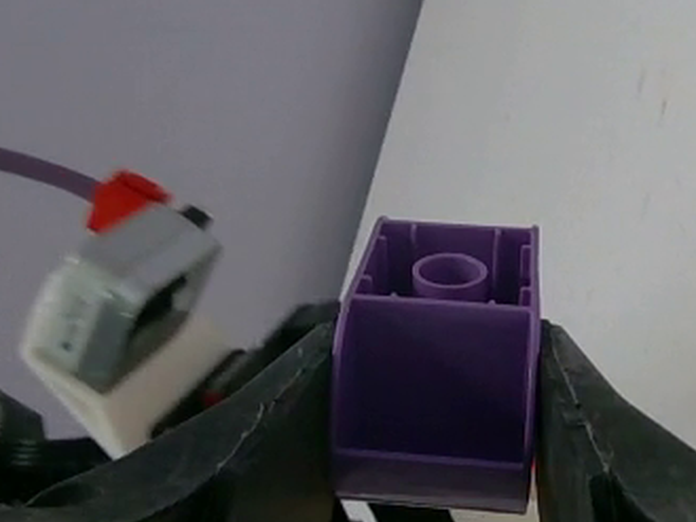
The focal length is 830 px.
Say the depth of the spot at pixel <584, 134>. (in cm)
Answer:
roughly 53.2 cm
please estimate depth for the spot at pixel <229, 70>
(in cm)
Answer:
roughly 71.5 cm
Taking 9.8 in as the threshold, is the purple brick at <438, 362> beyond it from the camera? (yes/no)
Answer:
no
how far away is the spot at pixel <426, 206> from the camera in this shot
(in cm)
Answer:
roughly 66.9 cm
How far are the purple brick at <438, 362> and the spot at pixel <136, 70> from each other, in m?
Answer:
roughly 0.601 m
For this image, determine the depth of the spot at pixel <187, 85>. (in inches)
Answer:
roughly 27.6 in
